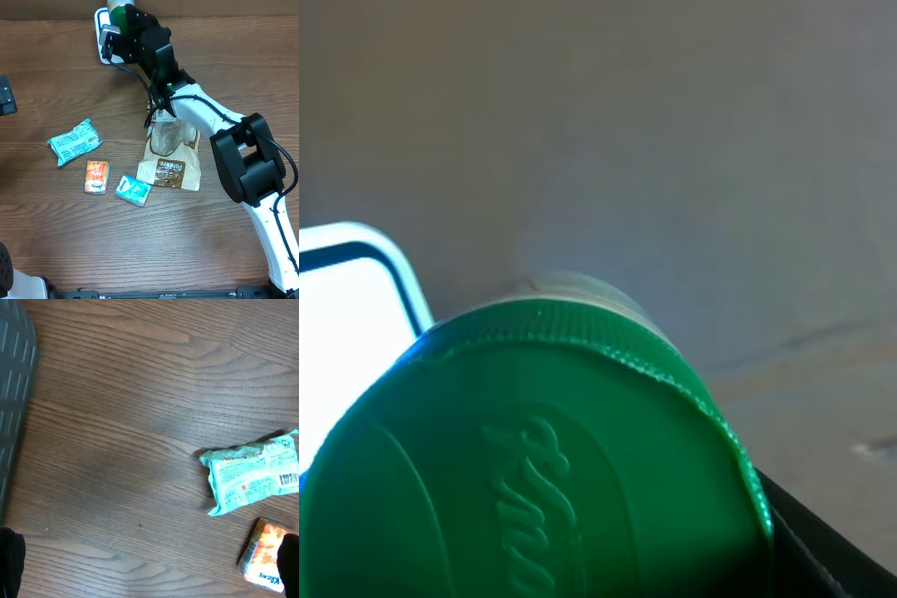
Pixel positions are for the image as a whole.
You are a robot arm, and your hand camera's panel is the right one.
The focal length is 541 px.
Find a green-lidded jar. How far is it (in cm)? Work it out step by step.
Pixel: (529, 473)
Endpoints: (327, 437), (734, 437)
Apparent size = 734 - 327 = 407 px
True size ~ 5.2 cm
Depth = focal length * true size / apparent size = 541 * 5.2 / 407 = 6.9 cm
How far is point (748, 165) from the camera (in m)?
0.20
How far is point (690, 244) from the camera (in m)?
0.21
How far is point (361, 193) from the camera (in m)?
0.26
